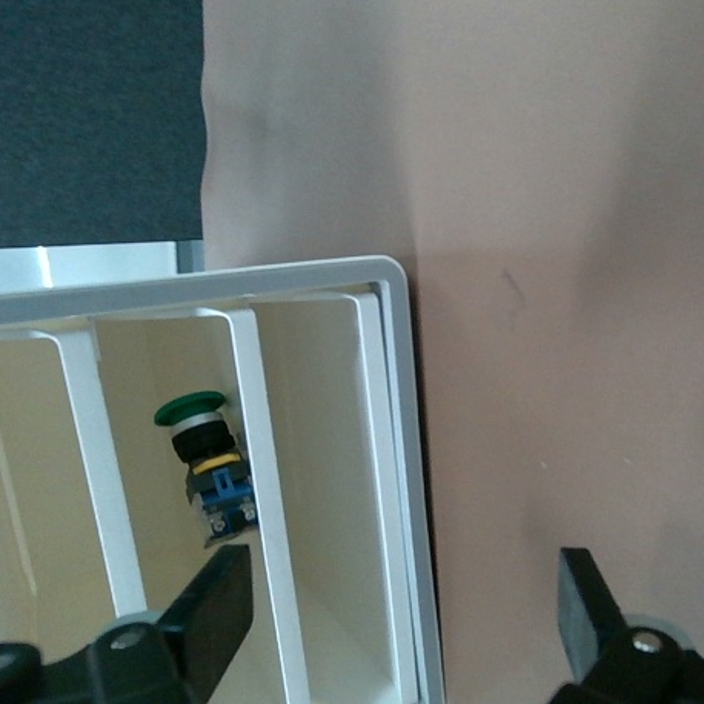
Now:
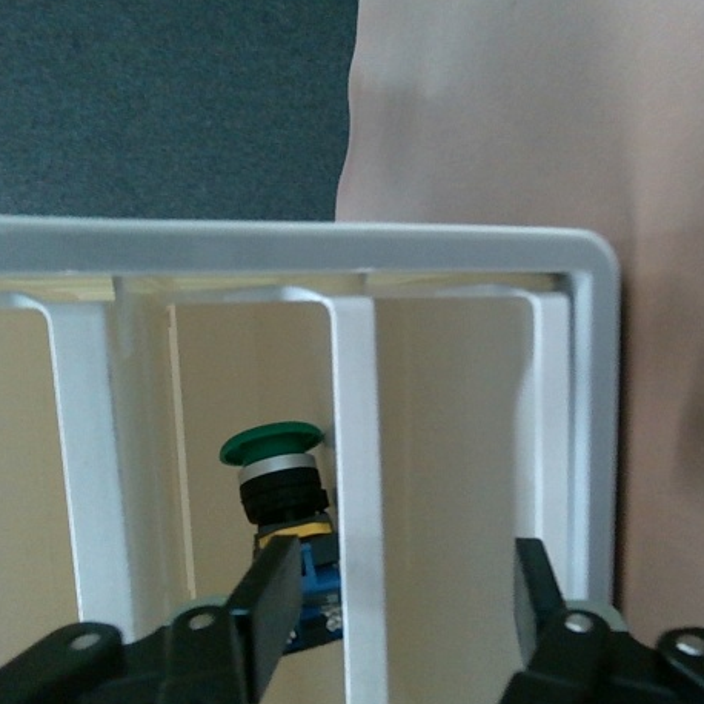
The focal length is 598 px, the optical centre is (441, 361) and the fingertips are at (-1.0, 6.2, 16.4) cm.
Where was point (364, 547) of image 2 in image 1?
[268, 486]
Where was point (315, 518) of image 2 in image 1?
[228, 451]
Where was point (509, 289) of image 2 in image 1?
[340, 294]
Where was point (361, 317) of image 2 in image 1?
[249, 323]
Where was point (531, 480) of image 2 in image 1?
[367, 422]
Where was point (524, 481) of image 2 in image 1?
[363, 423]
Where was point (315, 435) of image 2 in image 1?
[220, 399]
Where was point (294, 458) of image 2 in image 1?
[208, 415]
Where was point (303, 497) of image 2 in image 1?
[218, 440]
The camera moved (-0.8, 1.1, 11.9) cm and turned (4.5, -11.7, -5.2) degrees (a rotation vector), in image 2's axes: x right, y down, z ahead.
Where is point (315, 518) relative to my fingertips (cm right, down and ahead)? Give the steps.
Same point in image 1: (228, 451)
Lens distortion: small
With the camera's turn undone = (228, 451) rotated by (-4.5, 11.7, 5.2) degrees = (347, 480)
Parallax in y = 480 - 518 = -38 px
Pixels from centre = 480 - 361 = 119 px
Depth = (focal length · move down - pixels from centre · move ahead) / parallax = (598 · 1.1 - 119 · 11.9) / (-38) = (657.8 - 1416.1) / (-38) = -758.3 / (-38) = 20.0 cm
Right of the camera = (x - centre x) · depth / focal length = (315 - 441) · 20.0 / 598 = -4.2 cm
Down from the camera = (y - centre y) · depth / focal length = (518 - 361) · 20.0 / 598 = 5.3 cm
From the fingertips = (right, down, depth) - fingertips = (-4.2, 5.3, 20.0) - (-1.0, 6.2, 16.4) = (-3.2, -0.9, 3.6) cm
If I closed now, would that point be between the fingertips? no
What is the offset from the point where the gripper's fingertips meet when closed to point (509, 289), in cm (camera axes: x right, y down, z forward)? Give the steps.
Same point in image 1: (340, 294)
Lens distortion: small
With the camera's turn undone = (340, 294) rotated by (-4.5, 11.7, 5.2) degrees = (467, 339)
Parallax in y = 339 - 289 = 50 px
Pixels from centre = 339 - 361 = -22 px
Depth = (focal length · move down - pixels from centre · move ahead) / parallax = (598 · 1.1 - (-22) · 11.9) / 50 = (657.8 - (-261.8)) / 50 = 919.6 / 50 = 18.4 cm
Right of the camera = (x - centre x) · depth / focal length = (509 - 441) · 18.4 / 598 = 2.1 cm
Down from the camera = (y - centre y) · depth / focal length = (289 - 361) · 18.4 / 598 = -2.2 cm
From the fingertips = (right, down, depth) - fingertips = (2.1, -2.2, 18.4) - (-1.0, 6.2, 16.4) = (3.1, -8.4, 2.0) cm
If I closed now, would that point be between the fingertips? no
